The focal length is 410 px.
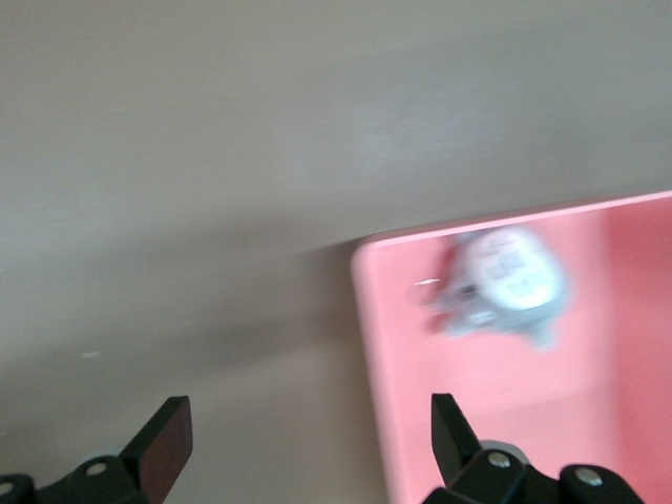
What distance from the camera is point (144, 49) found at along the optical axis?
332 mm

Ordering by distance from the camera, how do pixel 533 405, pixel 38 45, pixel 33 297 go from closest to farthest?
pixel 38 45
pixel 33 297
pixel 533 405

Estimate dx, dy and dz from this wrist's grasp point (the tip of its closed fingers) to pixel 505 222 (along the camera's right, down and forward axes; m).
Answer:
(0.136, -0.083, 0.139)

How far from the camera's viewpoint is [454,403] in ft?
0.452

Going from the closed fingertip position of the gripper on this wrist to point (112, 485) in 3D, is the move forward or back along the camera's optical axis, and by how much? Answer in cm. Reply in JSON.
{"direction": "back", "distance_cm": 6.8}

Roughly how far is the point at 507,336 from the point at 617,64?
25.8cm

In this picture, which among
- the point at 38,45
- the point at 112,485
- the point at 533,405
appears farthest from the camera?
the point at 533,405

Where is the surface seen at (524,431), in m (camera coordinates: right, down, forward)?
(0.184, 0.176, 0.400)

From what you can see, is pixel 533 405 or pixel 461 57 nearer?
pixel 461 57

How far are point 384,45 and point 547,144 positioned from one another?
0.545ft

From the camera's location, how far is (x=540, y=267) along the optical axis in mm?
301

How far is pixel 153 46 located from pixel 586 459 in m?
0.558

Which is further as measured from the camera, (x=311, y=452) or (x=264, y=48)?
(x=311, y=452)

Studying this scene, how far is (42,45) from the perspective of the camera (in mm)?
329

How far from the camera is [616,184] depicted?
0.364 m

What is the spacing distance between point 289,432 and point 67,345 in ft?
0.723

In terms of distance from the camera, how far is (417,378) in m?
0.387

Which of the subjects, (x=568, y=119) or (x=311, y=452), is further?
(x=311, y=452)

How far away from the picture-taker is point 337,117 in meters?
0.346

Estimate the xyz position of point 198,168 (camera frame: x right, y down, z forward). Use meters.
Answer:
(-0.120, -0.073, 0.349)

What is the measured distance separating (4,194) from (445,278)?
0.393 meters

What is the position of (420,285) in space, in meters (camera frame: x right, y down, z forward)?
(0.075, 0.029, 0.372)

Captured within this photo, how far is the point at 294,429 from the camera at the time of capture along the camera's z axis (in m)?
0.391

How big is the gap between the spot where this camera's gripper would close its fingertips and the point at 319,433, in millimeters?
255

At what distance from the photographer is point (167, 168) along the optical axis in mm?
348

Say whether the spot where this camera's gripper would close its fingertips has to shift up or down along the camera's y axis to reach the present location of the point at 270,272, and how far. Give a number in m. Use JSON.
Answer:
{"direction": "up", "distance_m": 0.043}

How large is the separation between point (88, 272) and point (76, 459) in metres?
0.186
